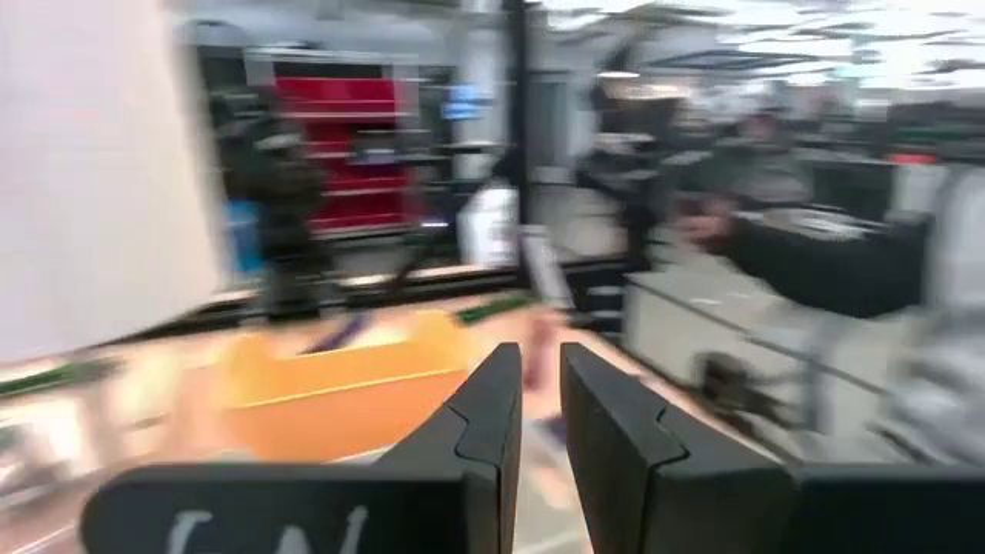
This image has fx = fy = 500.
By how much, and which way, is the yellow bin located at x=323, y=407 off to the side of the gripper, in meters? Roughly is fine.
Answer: Left 0.14 m
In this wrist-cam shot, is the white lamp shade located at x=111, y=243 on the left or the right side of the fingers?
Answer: Left
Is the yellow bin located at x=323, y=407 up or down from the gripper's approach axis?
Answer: Down
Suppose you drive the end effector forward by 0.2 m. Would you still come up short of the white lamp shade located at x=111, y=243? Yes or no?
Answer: No
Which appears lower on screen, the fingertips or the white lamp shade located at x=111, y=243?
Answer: The fingertips
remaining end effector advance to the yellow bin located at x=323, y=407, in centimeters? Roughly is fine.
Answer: 21 cm
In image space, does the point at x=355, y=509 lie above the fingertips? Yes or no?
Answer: No
